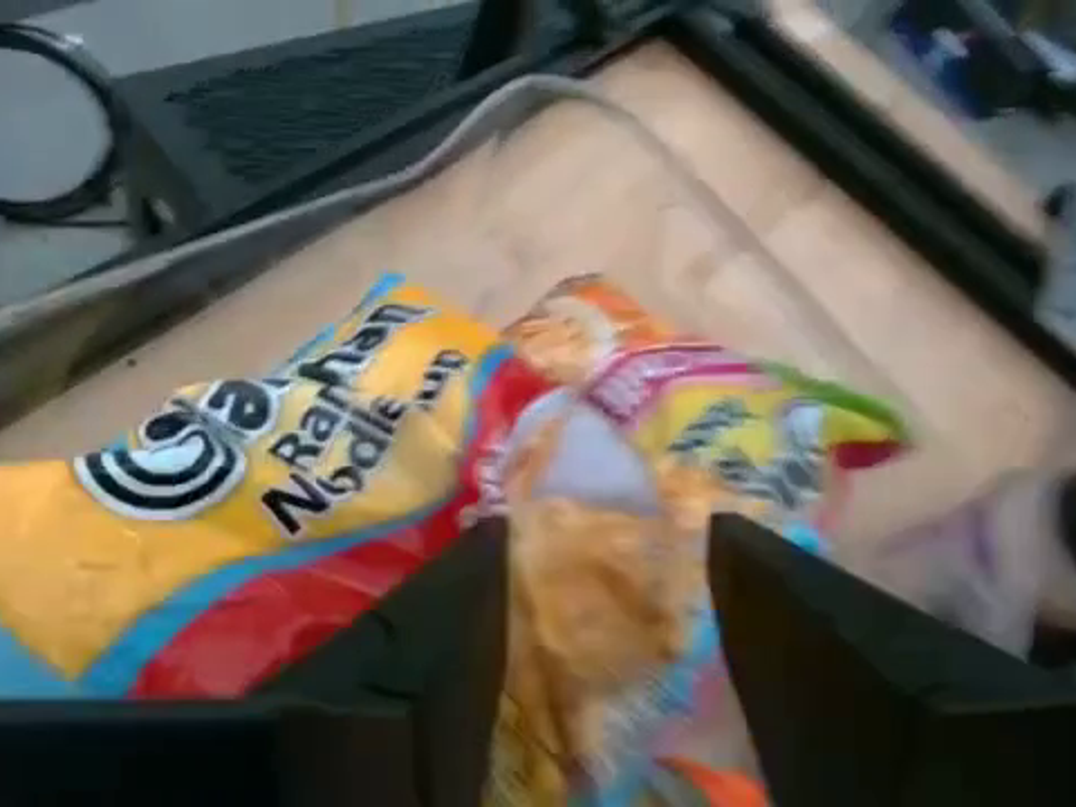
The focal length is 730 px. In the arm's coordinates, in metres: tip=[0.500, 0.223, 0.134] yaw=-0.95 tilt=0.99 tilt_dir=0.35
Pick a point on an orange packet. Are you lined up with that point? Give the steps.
Orange packet: at (586, 559)
Where the gripper would land, going straight down: (539, 595)
Error right in the picture ≈ 0.008 m
Error up in the picture ≈ 0.006 m
Picture right, in the arm's axes = (cos(yaw), sin(yaw)) = (cos(-0.95), sin(-0.95)) = (0.582, -0.813)
Picture up, in the arm's axes = (-sin(yaw), cos(yaw)) = (0.813, 0.582)
Move = error right × picture right + error up × picture up = 0.008 × (0.582, -0.813) + 0.006 × (0.813, 0.582) = (0.010, -0.003) m
New position = tip + move = (0.500, 0.223) + (0.010, -0.003) = (0.510, 0.220) m
Length of the move = √(0.010² + (-0.003)²) = 0.010 m
Lined up (within 0.02 m)? 0.010 < 0.02, so yes
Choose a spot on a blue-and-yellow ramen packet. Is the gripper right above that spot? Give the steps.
Blue-and-yellow ramen packet: at (240, 494)
Where the gripper would land, going straight down: (539, 595)
Error right in the picture ≈ -0.053 m
Error up in the picture ≈ 0.008 m
Picture right, in the arm's axes = (cos(yaw), sin(yaw)) = (cos(-0.95), sin(-0.95)) = (0.582, -0.813)
Picture up, in the arm's axes = (-sin(yaw), cos(yaw)) = (0.813, 0.582)
Move = error right × picture right + error up × picture up = -0.053 × (0.582, -0.813) + 0.008 × (0.813, 0.582) = (-0.024, 0.048) m
New position = tip + move = (0.500, 0.223) + (-0.024, 0.048) = (0.476, 0.271) m
Length of the move = √((-0.024)² + 0.048²) = 0.054 m
Lined up (within 0.02 m)? 0.054 ≥ 0.02, so no
